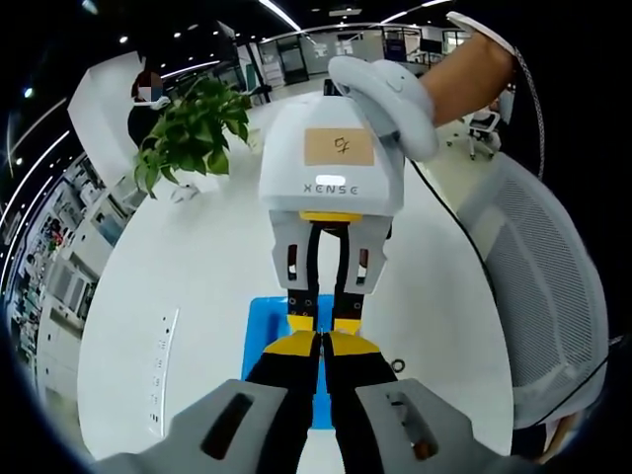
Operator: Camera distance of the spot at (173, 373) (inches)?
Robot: I'd estimate 9.6 in.
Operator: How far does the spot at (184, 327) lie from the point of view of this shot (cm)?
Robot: That's 30.7 cm.
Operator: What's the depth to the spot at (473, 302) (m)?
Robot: 0.244 m or so.
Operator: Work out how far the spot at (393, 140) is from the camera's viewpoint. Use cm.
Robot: That's 8.3 cm.
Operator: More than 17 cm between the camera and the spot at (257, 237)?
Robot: yep
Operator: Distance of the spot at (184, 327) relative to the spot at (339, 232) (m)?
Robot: Just about 0.357 m.
